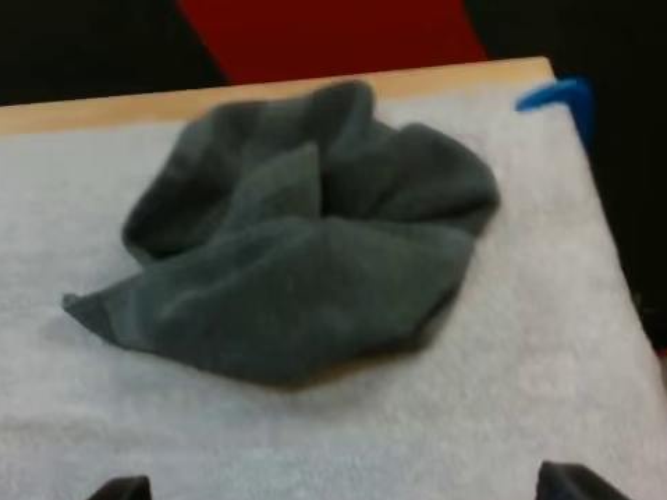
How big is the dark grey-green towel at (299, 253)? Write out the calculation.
True size ≈ 19.7 cm
Edge pixels: (167, 160), (418, 338)
Size in the image = √((418 − 167)² + (338 − 160)²) = 308 px
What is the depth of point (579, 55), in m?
0.86
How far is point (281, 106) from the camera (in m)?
0.58
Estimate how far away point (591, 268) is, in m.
0.52
